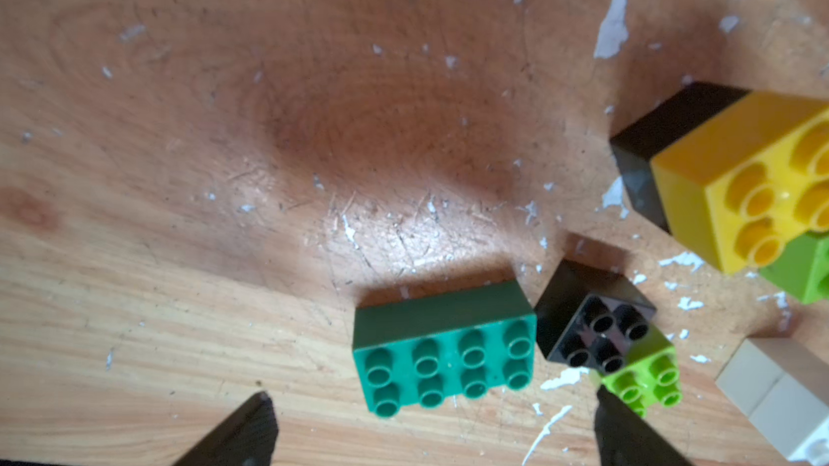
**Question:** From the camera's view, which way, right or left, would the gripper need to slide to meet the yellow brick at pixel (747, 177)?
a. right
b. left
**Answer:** a. right

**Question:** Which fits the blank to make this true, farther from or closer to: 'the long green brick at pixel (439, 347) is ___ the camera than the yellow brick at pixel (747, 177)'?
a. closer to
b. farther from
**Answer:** b. farther from

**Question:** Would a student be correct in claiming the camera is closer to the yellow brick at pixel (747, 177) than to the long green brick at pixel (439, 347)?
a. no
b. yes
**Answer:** b. yes

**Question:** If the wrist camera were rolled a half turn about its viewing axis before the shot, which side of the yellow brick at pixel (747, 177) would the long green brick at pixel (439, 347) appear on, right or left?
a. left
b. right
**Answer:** b. right

